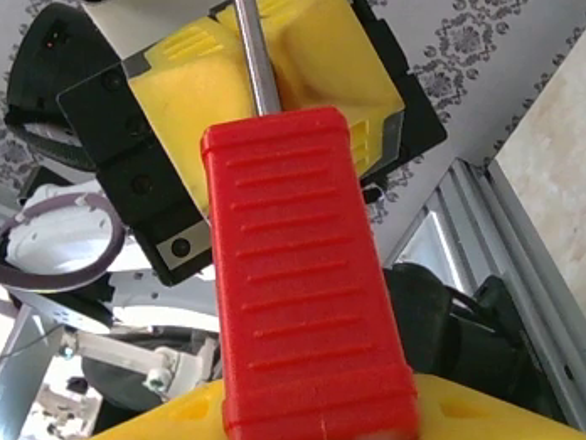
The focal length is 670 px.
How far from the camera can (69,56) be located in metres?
0.27

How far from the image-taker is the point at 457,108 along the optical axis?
0.75 metres

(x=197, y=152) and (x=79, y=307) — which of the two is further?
(x=79, y=307)

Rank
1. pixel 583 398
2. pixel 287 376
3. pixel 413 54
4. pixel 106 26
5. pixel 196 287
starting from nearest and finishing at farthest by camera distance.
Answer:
pixel 287 376, pixel 106 26, pixel 583 398, pixel 196 287, pixel 413 54

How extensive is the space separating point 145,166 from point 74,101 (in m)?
0.03

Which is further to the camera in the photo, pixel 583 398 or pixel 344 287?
pixel 583 398

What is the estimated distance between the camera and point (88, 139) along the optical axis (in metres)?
0.19

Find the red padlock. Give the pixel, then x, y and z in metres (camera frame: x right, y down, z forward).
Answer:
[300, 277], at (0.001, 0.007, 0.080)

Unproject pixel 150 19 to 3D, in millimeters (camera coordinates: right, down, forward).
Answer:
(-43, -61, 199)

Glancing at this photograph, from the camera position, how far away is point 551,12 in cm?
68.9

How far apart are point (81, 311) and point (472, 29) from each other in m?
0.49

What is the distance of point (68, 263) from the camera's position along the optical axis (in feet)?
1.46

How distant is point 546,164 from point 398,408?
0.57m

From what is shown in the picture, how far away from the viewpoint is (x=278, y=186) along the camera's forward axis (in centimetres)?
8.7

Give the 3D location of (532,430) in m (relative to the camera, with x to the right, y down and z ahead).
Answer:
(0.027, 0.024, 0.076)

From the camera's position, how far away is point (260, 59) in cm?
12.0

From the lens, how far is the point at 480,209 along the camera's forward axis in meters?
0.68

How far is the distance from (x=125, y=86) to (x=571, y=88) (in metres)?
0.52
